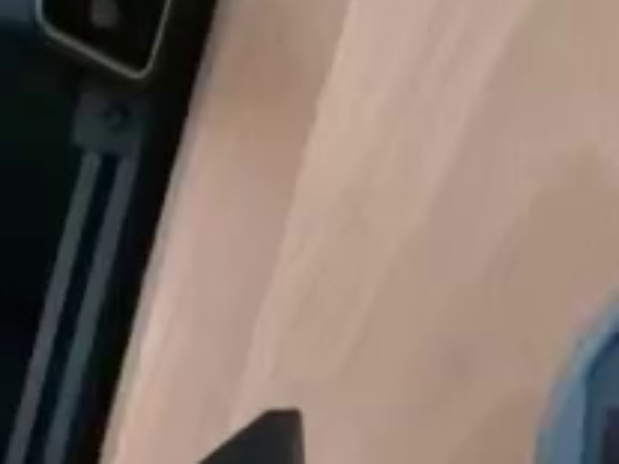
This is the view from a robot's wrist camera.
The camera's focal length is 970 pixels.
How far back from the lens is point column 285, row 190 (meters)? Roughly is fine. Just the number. 0.26
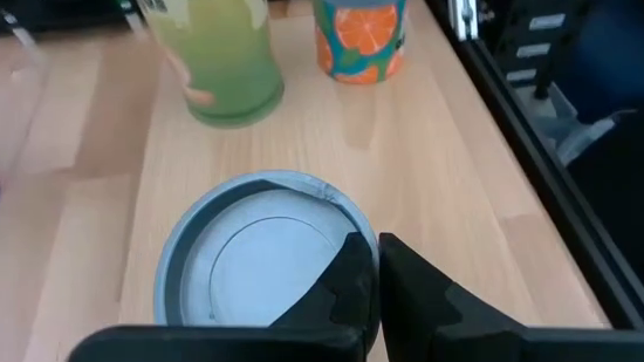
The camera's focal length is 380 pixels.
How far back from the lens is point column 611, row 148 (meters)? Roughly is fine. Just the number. 0.46
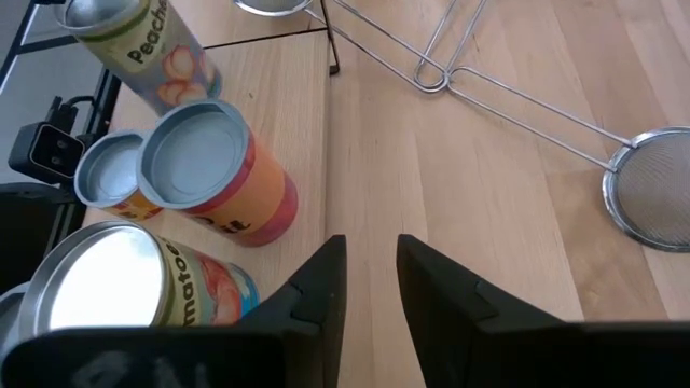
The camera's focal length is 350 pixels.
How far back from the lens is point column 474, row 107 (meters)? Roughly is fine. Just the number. 0.30
